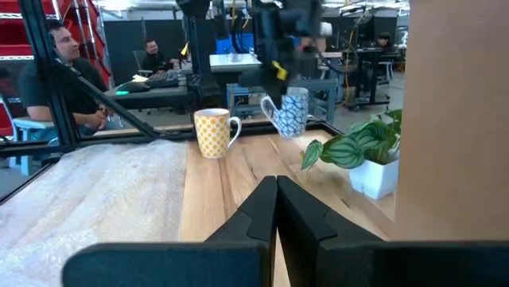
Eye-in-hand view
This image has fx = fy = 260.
Aligning the claw with the bubble wrap at (105,198) in the gripper's frame takes 0.26 m to the left and 0.17 m down.
Taken left-right from the claw, the white pot at (374,178) is located 0.18 m to the right.
The z-distance from the camera to the white pot at (374,178) is 0.41 m.
